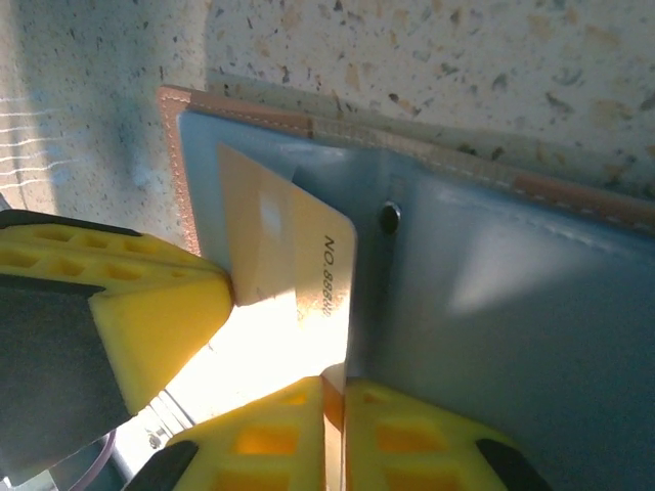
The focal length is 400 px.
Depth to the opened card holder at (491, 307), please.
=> 63 mm
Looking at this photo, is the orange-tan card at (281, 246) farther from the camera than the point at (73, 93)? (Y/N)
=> N
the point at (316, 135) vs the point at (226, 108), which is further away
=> the point at (226, 108)
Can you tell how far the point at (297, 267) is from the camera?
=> 91 mm
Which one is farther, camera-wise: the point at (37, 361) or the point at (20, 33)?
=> the point at (20, 33)
